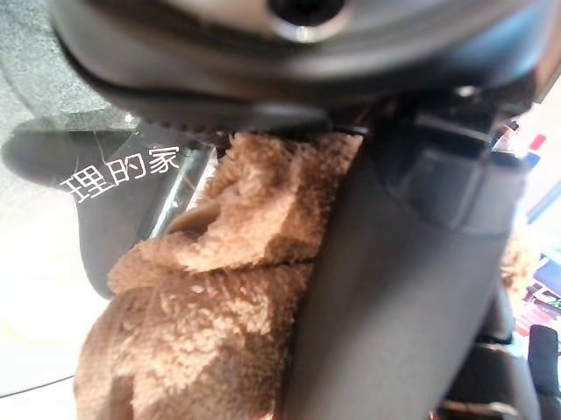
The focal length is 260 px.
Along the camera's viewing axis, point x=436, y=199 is 2.3 in out.
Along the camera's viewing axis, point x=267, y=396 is 3.0 in out.
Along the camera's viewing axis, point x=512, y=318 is 3.3 in out.
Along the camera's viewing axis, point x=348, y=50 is 1.9 in out.
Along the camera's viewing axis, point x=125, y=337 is 2.9 in out.
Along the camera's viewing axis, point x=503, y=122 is 2.4 in out.
